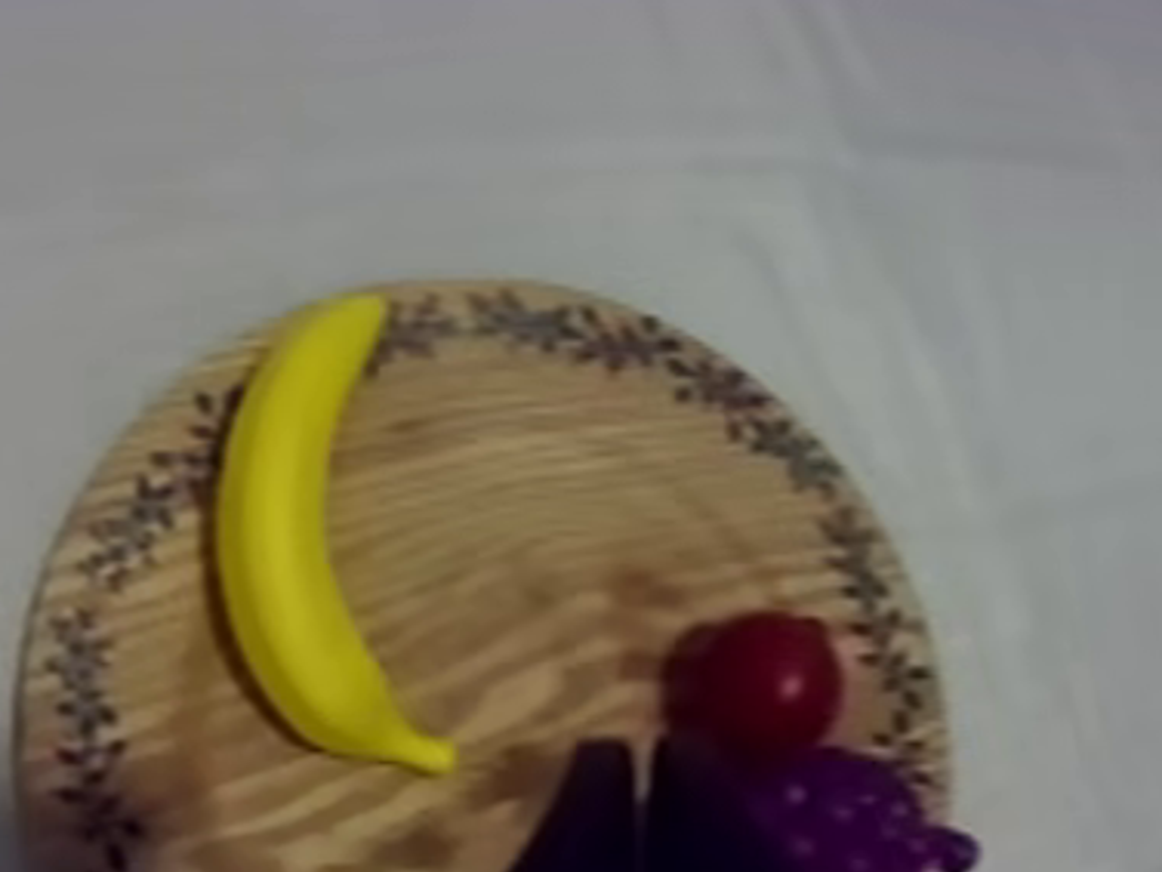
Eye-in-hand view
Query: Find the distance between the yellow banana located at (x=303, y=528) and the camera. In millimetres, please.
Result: 345 millimetres
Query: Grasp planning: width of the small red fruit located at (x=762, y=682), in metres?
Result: 0.046 metres
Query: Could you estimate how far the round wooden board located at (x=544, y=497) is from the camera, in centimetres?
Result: 42.2 centimetres
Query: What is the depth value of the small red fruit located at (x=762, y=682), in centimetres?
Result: 38.6 centimetres
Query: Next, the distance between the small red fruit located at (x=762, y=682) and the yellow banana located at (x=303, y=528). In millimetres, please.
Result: 154 millimetres
